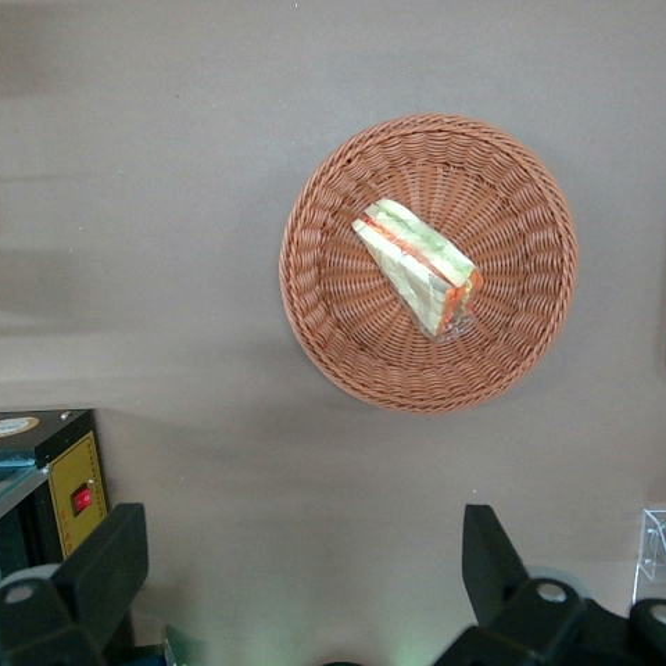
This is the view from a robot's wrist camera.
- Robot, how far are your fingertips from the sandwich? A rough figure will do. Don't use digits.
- thirty-four centimetres
